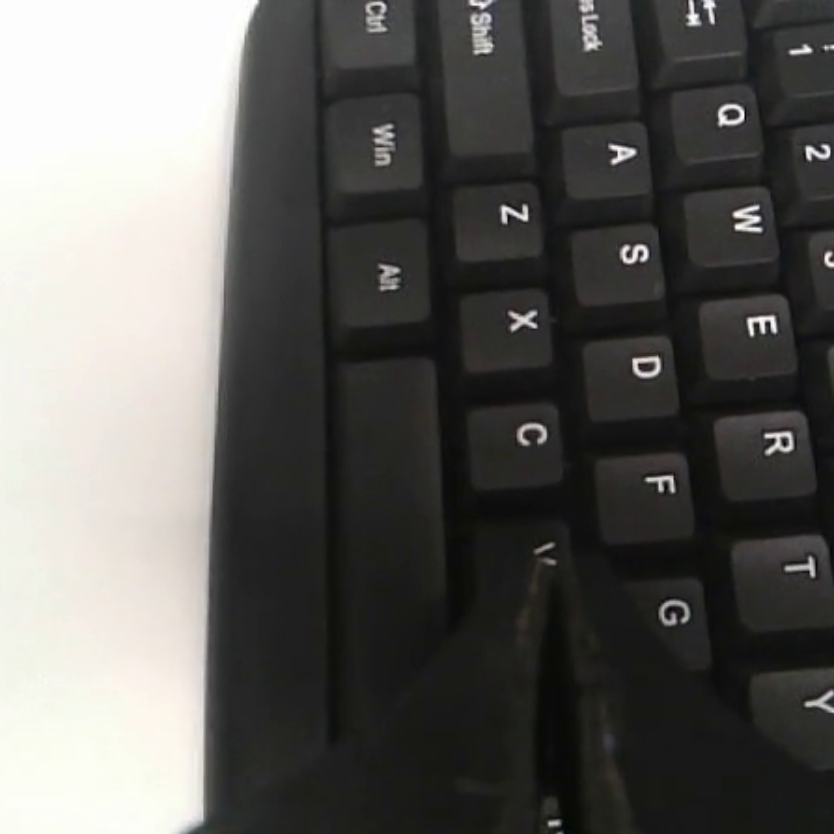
Measured along the approach axis, the fingertips are short of the keyboard seen at <695, 334> by 4 centimetres.
Centering the claw on the keyboard seen at <695, 334> means moving it 2 centimetres right and 3 centimetres up.
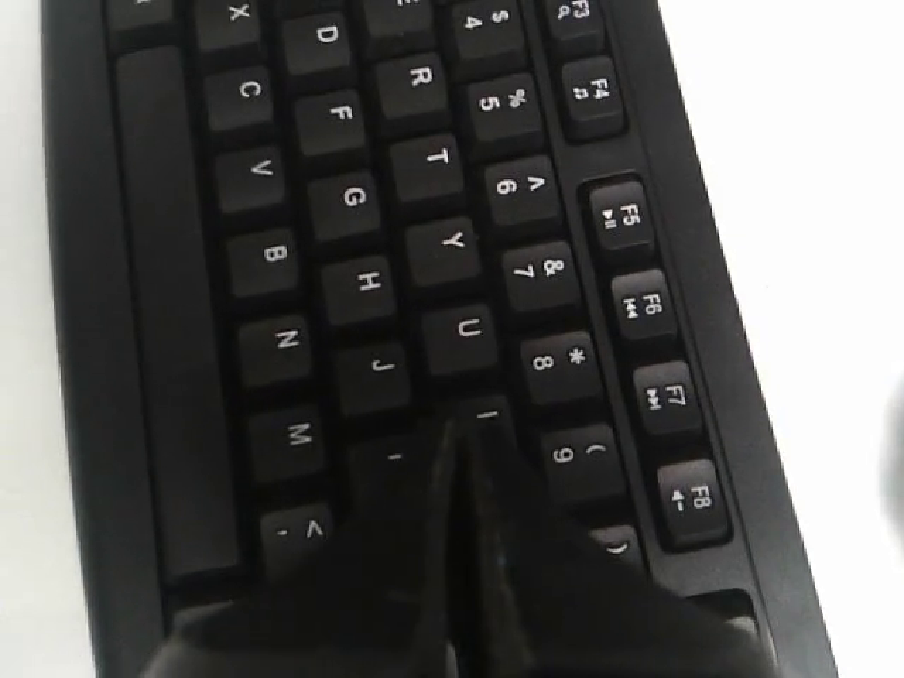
Measured along the approach axis, the fingertips are short of the keyboard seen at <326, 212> by 5 centimetres.
Centering the claw on the keyboard means moving it 3 centimetres left and 4 centimetres up.
